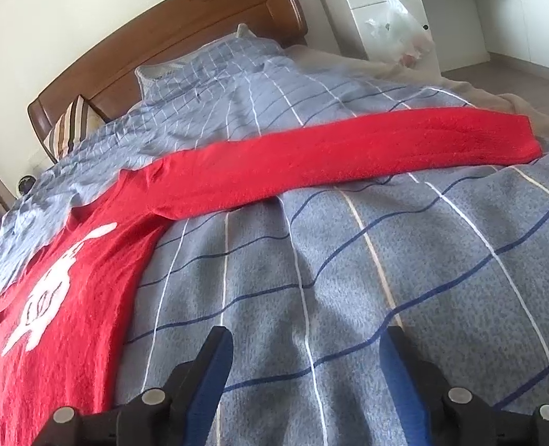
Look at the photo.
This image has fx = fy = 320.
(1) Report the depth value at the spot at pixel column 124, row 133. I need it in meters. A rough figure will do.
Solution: 1.16
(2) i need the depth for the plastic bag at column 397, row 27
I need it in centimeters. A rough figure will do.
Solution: 127
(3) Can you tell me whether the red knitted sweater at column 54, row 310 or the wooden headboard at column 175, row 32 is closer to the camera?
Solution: red knitted sweater
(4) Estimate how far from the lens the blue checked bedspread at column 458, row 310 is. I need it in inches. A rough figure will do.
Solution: 4
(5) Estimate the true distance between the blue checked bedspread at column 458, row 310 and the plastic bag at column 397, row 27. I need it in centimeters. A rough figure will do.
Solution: 161
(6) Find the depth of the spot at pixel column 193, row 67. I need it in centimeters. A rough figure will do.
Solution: 136
